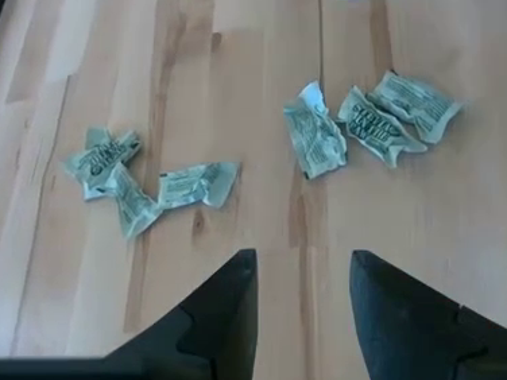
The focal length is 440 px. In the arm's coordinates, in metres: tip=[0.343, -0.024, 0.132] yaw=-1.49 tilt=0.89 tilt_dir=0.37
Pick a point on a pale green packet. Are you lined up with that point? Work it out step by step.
Pale green packet: at (194, 183)
Going straight down, the gripper lands at: (373, 345)
Offset right in the image: about -0.100 m
Offset up in the image: about 0.103 m
Image right, in the arm's axes = (cos(yaw), sin(yaw)) = (cos(-1.49), sin(-1.49)) = (0.081, -0.997)
Image up, in the arm's axes = (-sin(yaw), cos(yaw)) = (0.997, 0.081)
Move = offset right * image right + offset up * image up = -0.100 * (0.081, -0.997) + 0.103 * (0.997, 0.081) = (0.095, 0.108) m
Target = tip + move = (0.343, -0.024) + (0.095, 0.108) = (0.438, 0.084) m
Length of the move = sqrt(0.095^2 + 0.108^2) = 0.144 m
Lined up (within 0.02 m)? 0.144 >= 0.02, so no
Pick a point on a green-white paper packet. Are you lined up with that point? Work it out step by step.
Green-white paper packet: at (313, 130)
Going straight down, the gripper lands at: (373, 345)
Offset right in the image: about -0.020 m
Offset up in the image: about 0.124 m
Image right, in the arm's axes = (cos(yaw), sin(yaw)) = (cos(-1.49), sin(-1.49)) = (0.081, -0.997)
Image up, in the arm's axes = (-sin(yaw), cos(yaw)) = (0.997, 0.081)
Move = offset right * image right + offset up * image up = -0.020 * (0.081, -0.997) + 0.124 * (0.997, 0.081) = (0.122, 0.030) m
Target = tip + move = (0.343, -0.024) + (0.122, 0.030) = (0.465, 0.006) m
Length of the move = sqrt(0.122^2 + 0.030^2) = 0.126 m
Lined up (within 0.02 m)? 0.126 >= 0.02, so no
